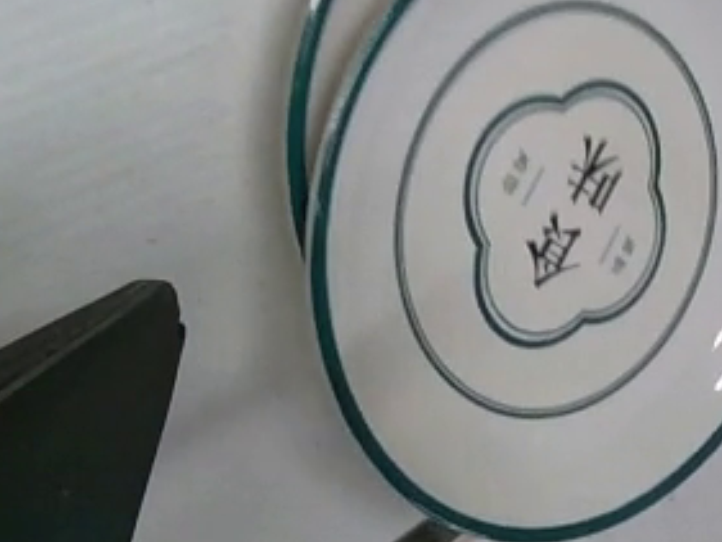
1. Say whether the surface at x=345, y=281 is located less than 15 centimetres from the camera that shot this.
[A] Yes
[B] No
B
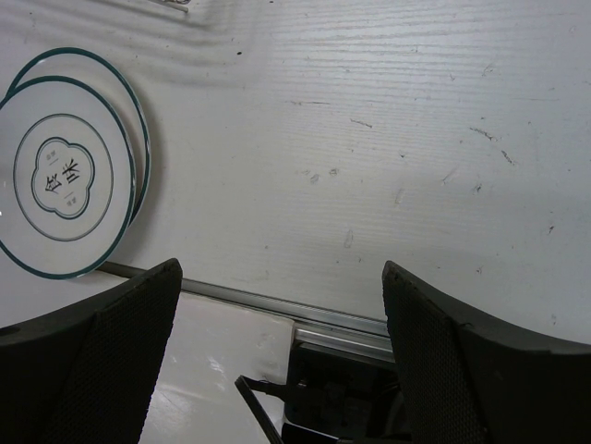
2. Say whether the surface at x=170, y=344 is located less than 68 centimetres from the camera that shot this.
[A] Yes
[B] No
A
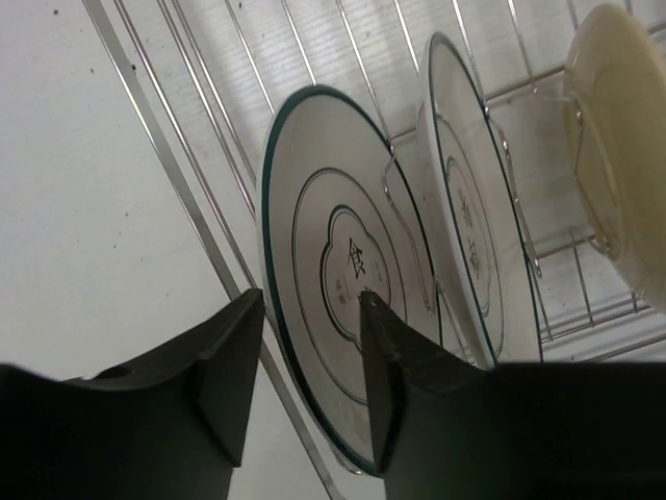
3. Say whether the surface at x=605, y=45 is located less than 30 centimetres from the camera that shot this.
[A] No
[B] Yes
B
